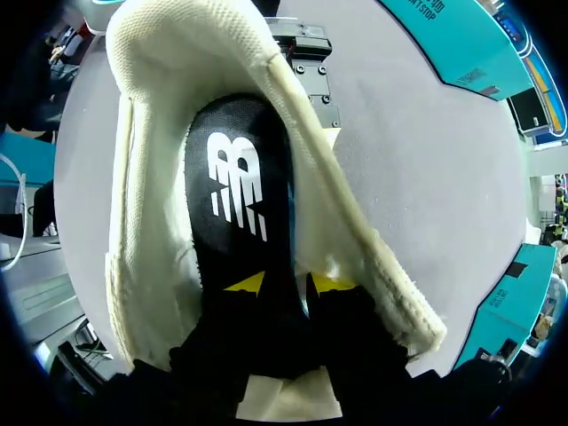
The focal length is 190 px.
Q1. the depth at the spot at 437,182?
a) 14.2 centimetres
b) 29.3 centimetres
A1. a)

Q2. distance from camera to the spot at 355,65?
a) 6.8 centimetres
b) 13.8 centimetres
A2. b)

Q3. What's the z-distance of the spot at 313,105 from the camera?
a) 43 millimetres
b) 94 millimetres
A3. b)

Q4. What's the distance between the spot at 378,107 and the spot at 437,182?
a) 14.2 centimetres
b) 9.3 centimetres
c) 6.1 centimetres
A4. b)

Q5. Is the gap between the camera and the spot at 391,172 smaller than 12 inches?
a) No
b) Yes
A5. b)

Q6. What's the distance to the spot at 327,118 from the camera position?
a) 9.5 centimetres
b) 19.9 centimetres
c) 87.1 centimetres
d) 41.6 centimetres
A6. a)

